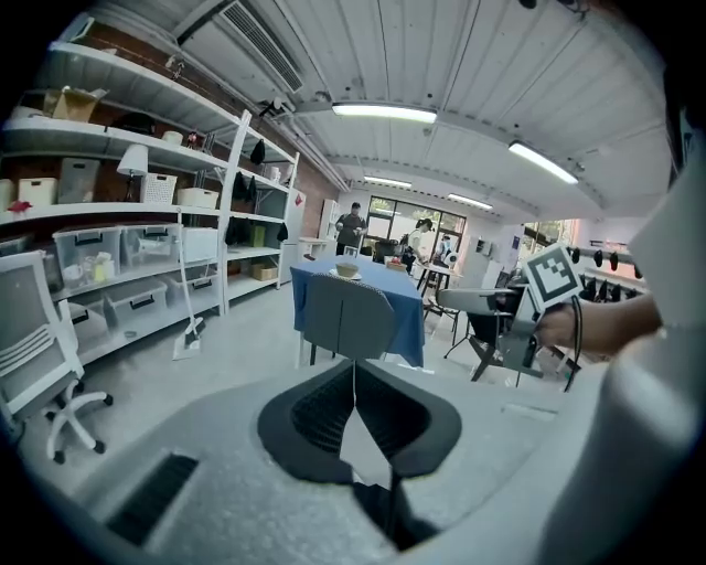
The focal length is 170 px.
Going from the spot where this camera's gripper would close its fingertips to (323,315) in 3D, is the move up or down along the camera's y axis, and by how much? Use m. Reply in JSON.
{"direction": "down", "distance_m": 0.100}

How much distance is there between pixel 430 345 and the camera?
174.3 cm

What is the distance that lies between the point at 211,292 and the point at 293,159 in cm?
191.0

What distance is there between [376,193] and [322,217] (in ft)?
6.357

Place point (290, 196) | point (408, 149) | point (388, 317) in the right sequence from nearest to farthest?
point (388, 317), point (290, 196), point (408, 149)

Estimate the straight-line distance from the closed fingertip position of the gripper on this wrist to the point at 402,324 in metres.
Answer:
0.629

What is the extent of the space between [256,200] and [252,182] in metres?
0.952

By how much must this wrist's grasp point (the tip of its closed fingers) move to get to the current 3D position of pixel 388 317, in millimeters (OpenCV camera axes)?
(124, 92, 495)

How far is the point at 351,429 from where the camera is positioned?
2.587ft

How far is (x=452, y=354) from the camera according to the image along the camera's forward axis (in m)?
1.619

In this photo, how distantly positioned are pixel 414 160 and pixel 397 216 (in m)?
2.042

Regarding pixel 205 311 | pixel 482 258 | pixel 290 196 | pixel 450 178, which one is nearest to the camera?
pixel 205 311

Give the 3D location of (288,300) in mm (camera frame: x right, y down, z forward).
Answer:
(-887, 306, 2182)

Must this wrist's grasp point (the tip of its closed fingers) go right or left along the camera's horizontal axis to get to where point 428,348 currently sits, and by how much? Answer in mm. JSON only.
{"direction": "right", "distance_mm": 834}

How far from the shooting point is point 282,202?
2.121 m

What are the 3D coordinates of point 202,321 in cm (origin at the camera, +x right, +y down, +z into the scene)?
(-123.9, 35.7, 107.2)

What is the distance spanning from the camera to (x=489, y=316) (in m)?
0.199

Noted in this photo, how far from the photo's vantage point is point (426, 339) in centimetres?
188.4

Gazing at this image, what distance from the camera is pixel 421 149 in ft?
8.439

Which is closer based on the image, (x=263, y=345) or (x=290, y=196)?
(x=263, y=345)

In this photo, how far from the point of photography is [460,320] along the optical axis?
98.83 inches

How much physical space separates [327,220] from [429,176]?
9.627 feet

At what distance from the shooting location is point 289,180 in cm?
206.3

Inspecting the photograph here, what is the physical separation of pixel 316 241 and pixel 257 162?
2.189 metres

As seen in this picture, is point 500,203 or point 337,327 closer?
point 337,327

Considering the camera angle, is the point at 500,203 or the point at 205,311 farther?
the point at 500,203

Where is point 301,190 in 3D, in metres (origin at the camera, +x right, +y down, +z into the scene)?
(-1.138, -1.941, 3.344)
